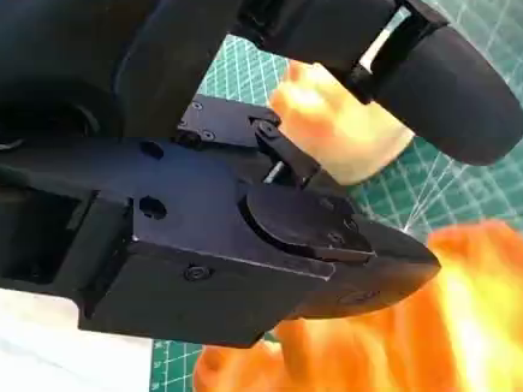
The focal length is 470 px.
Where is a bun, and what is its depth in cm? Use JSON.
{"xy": [342, 126], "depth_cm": 20.4}
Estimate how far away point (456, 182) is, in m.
0.193
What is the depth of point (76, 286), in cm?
7.0
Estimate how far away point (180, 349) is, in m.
0.214
